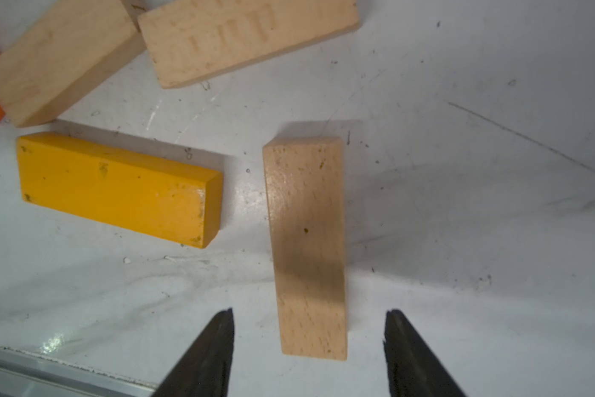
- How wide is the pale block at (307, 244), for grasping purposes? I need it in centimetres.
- Maybe 2.9 centimetres.
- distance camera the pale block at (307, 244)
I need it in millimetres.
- The depth is 110 millimetres.
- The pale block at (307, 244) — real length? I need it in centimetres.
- It's 8.8 centimetres long.
